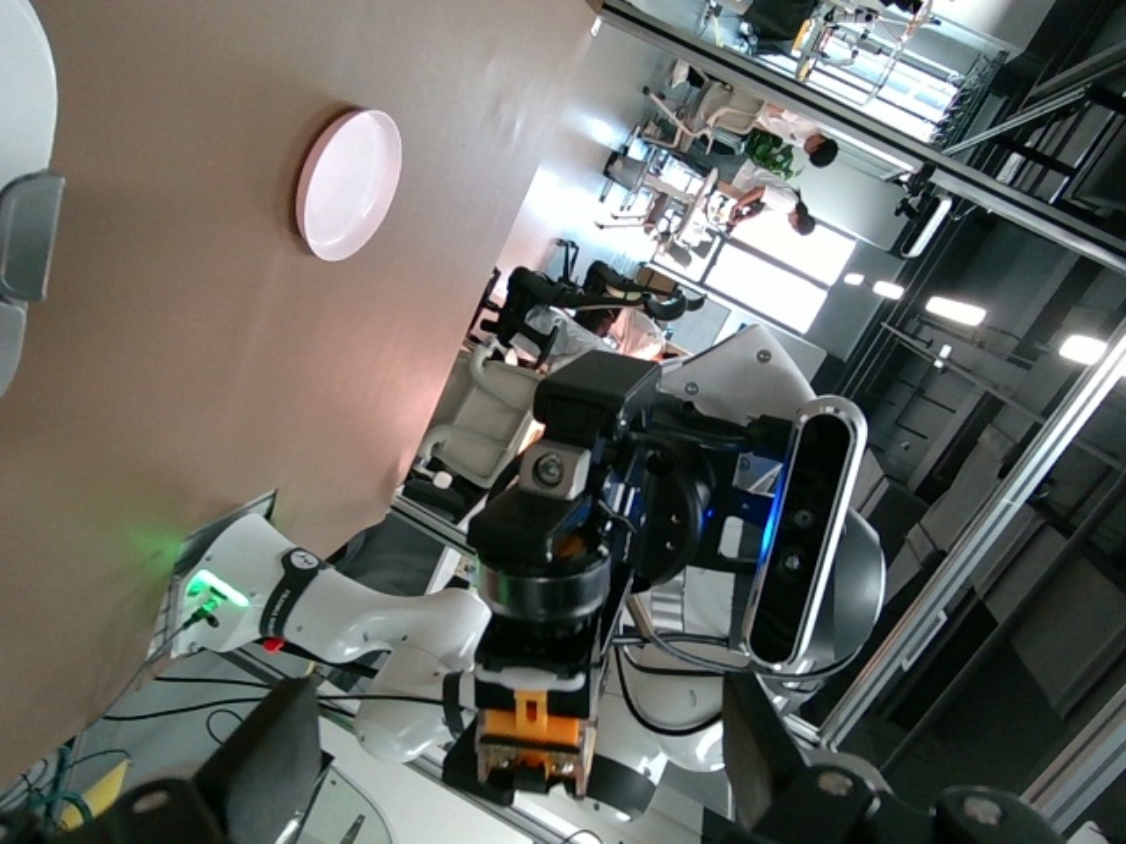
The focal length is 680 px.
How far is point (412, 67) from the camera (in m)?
0.827
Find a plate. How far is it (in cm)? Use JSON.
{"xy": [349, 174], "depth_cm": 79.5}
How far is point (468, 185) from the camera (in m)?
1.161
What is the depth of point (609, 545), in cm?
28.0
